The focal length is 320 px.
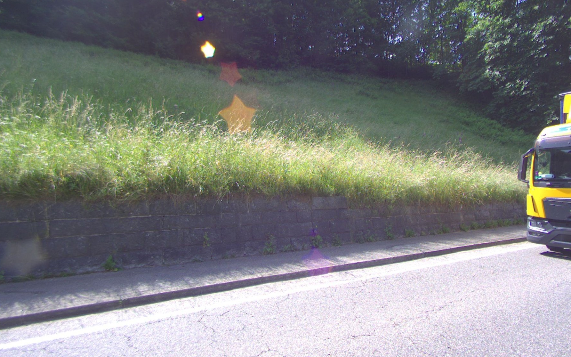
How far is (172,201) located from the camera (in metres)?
6.11

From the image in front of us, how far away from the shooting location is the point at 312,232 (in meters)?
7.52

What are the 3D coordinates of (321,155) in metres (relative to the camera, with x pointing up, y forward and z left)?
(0.61, 8.80, -1.01)

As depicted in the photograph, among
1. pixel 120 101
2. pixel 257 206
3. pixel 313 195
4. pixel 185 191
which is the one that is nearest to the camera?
pixel 185 191

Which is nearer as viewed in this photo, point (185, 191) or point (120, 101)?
point (185, 191)

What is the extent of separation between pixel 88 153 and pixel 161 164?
47.8 inches

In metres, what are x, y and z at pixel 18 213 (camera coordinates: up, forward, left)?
(-0.52, 4.94, 4.14)

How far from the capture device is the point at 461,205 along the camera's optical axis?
10.6m

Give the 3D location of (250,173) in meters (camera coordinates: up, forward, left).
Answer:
(0.12, 7.47, 0.83)

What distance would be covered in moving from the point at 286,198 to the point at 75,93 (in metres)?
10.1

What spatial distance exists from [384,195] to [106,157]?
22.8ft

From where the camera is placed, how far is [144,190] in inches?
232

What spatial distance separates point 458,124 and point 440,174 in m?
23.5

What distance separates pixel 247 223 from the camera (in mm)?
6769

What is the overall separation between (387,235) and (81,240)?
7.04 m

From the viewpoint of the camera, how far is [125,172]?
5914mm

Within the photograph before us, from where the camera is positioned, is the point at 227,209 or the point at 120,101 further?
the point at 120,101

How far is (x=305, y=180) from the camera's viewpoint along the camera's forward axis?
25.5ft

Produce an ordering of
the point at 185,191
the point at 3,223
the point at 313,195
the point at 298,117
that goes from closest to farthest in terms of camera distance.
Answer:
the point at 3,223, the point at 185,191, the point at 313,195, the point at 298,117

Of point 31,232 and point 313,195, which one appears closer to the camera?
point 31,232

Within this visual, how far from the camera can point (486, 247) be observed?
25.1ft

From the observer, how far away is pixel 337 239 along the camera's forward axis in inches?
304

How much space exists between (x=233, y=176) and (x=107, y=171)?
2.41 meters
